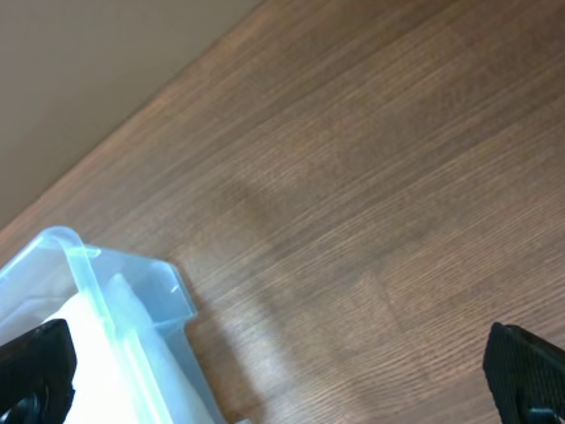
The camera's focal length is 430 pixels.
Is the container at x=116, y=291 positioned to the left or right of the gripper in this frame?
Options: left | right
-> left
Tool tip moves 90 mm along its heading. Still short of the container afterwards?
Options: Yes | No
-> Yes
